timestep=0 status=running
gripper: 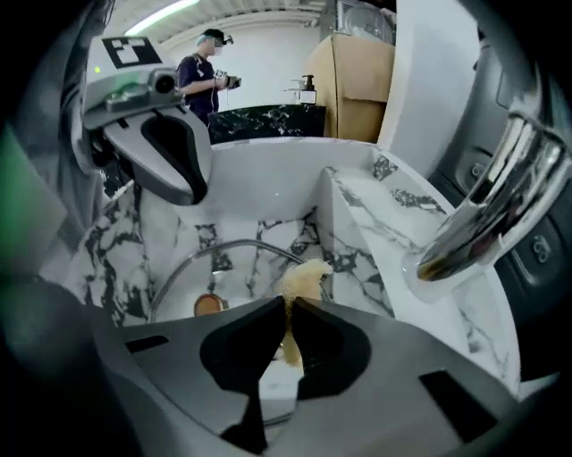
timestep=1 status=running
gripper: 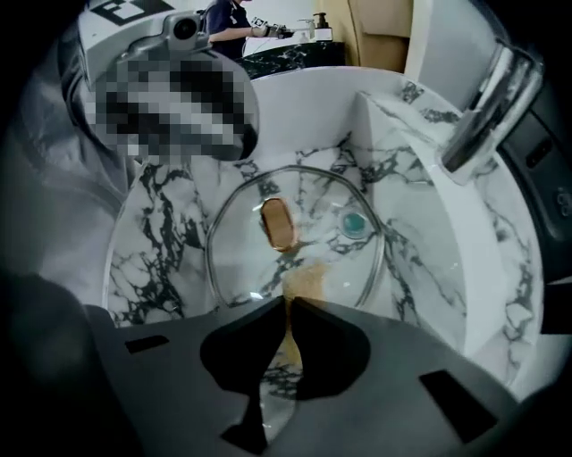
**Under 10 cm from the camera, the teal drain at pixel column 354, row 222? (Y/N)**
N

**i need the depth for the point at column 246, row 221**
25 cm

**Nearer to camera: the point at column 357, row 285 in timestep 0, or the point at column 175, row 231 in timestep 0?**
the point at column 357, row 285 in timestep 0

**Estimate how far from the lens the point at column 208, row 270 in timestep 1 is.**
22 cm

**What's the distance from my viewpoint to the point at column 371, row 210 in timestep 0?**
14 cm

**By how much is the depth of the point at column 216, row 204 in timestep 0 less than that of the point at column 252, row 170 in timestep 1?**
4 cm

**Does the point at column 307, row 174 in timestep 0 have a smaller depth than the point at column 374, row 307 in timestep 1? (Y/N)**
N

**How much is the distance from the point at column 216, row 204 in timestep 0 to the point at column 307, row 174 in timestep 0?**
19 cm

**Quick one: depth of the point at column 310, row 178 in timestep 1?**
26 cm

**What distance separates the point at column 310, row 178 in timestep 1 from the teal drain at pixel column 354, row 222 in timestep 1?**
12 cm

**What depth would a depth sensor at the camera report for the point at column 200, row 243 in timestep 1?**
22 cm

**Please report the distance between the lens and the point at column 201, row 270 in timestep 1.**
21 cm

